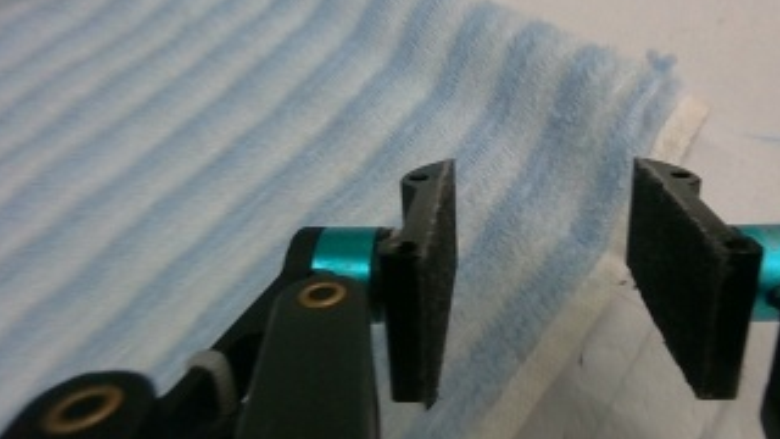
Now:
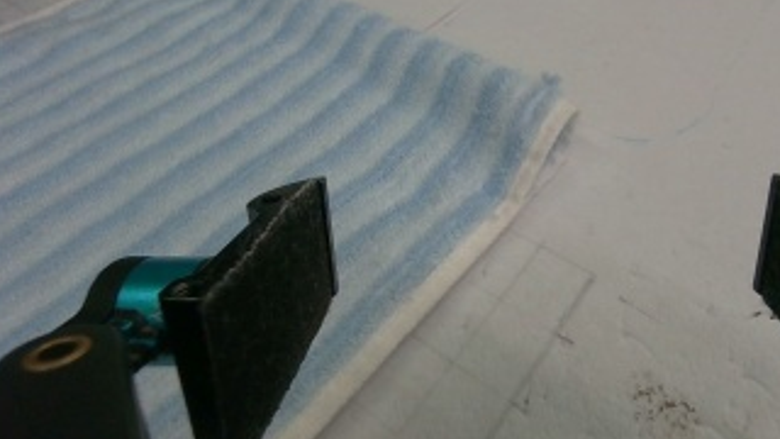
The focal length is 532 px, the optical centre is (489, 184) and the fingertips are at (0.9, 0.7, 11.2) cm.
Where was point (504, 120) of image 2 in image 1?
[599, 130]
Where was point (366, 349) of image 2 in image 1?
out of view
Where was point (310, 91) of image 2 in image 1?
[322, 85]
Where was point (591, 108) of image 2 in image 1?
[708, 93]
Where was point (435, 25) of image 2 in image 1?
out of view
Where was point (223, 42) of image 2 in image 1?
[205, 16]
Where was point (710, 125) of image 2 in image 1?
out of view
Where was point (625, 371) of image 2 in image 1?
out of view
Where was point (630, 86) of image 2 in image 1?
[764, 60]
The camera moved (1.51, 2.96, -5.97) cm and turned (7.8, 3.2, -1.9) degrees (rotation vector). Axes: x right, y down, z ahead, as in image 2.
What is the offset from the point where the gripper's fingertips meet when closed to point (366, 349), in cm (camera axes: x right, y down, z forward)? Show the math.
Same point in image 1: out of view, so can't triangulate
Depth by eye ≈ 15.1 cm
Right of the camera = (x - centre x) × depth / focal length = (366 - 489) × 15.1 / 532 = -3.5 cm
Down from the camera = (y - centre y) × depth / focal length = (349 - 184) × 15.1 / 532 = 4.7 cm
From the fingertips = (right, down, depth) - fingertips = (-3.5, 4.7, 15.1) - (0.9, 0.7, 11.2) = (-4.4, 4.0, 3.9) cm
Between the fingers? no
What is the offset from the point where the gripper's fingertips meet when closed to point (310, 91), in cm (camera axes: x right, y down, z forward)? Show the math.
Same point in image 1: (322, 85)
Lens distortion: small
With the camera's turn undone = (322, 85) rotated by (-7.8, -3.2, 1.9) degrees = (294, 151)
Shift in y = 151 - 91 = 60 px
Pixels from centre = 151 - 184 = -33 px
Depth = (focal length × move down - pixels from centre × move ahead) / shift = (532 × 2.96 - (-33) × (-5.97)) / 60 = (1574.72 - 197.01) / 60 = 1377.71 / 60 = 23.0 cm
Right of the camera = (x - centre x) × depth / focal length = (310 - 489) × 23.0 / 532 = -7.7 cm
Down from the camera = (y - centre y) × depth / focal length = (91 - 184) × 23.0 / 532 = -4.0 cm
From the fingertips = (right, down, depth) - fingertips = (-7.7, -4.0, 23.0) - (0.9, 0.7, 11.2) = (-8.6, -4.7, 11.8) cm
Between the fingers? no
